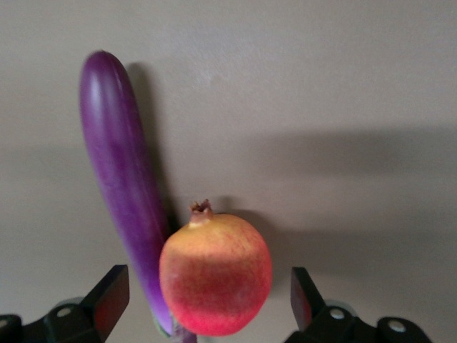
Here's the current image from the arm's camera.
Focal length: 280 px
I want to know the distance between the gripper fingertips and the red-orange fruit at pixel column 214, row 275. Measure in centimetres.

0.6 cm

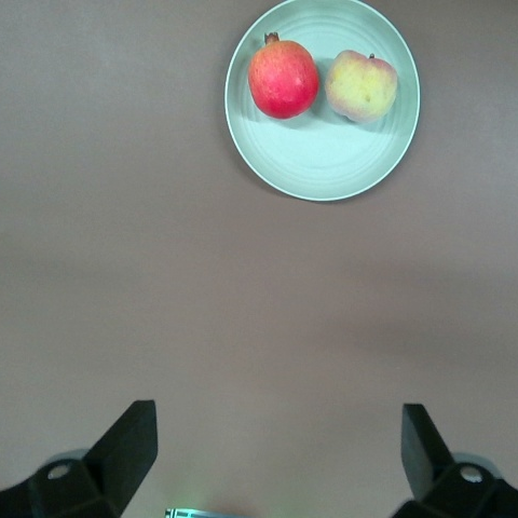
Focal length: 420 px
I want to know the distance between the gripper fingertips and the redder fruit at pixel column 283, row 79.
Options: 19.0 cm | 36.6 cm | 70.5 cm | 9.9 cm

36.6 cm

